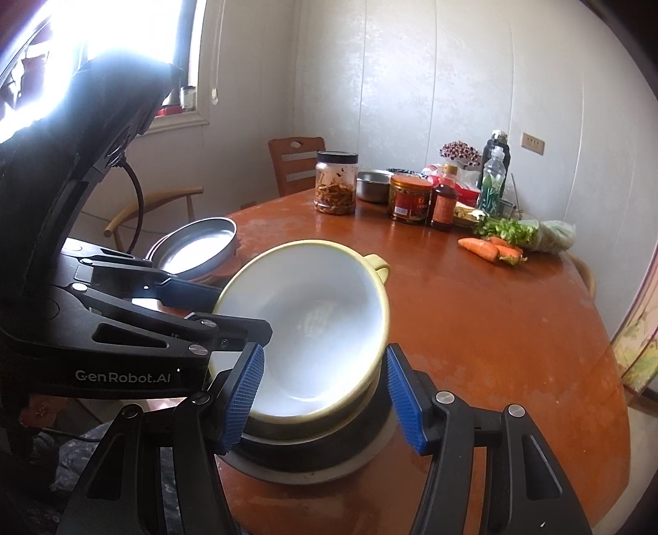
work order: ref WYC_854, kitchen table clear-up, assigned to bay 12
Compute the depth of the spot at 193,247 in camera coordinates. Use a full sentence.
Measured from the camera, the spot at 193,247 is 35.6 cm away.

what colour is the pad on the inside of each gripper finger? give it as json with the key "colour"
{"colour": "blue"}

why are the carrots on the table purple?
they aren't purple, the carrots on the table are orange.

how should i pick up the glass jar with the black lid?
grip it around its sides and keep it upright

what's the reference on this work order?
WYC_854

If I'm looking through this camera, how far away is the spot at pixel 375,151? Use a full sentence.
As far as I can tell, the spot at pixel 375,151 is 124.4 cm from the camera.

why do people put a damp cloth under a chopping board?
it stops the board from sliding around while you cut.

